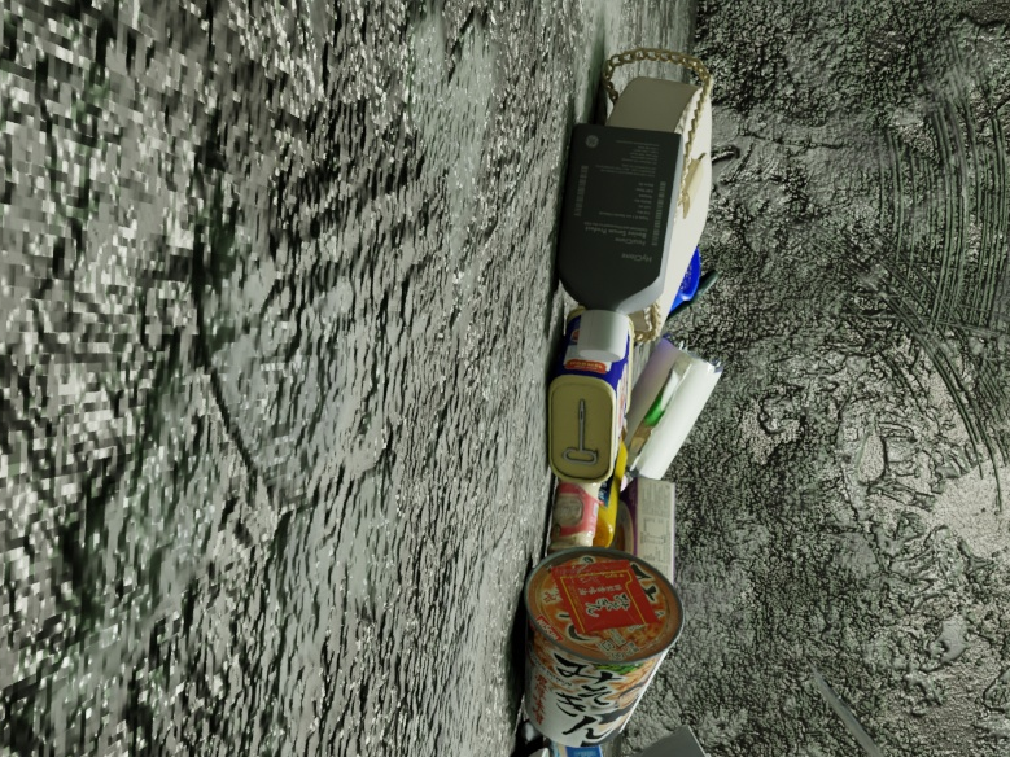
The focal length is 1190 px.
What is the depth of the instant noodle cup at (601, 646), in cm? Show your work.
Edge pixels: (599, 547), (599, 745)
True size ≈ 15.5 cm
Size in pixels = 745 - 547 = 198 px
Depth = focal length · true size / size in pixels = 1190 · 15.5 / 198 = 93.2 cm
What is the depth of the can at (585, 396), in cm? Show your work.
Edge pixels: (597, 310), (576, 483)
True size ≈ 14.1 cm
Size in pixels = √((597 - 576)² + (483 - 310)²) = 174 px
Depth = focal length · true size / size in pixels = 1190 · 14.1 / 174 = 96.4 cm
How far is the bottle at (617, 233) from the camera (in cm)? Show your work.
Edge pixels: (629, 128), (601, 321)
True size ≈ 14.7 cm
Size in pixels = √((629 - 601)² + (321 - 128)²) = 195 px
Depth = focal length · true size / size in pixels = 1190 · 14.7 / 195 = 89.7 cm
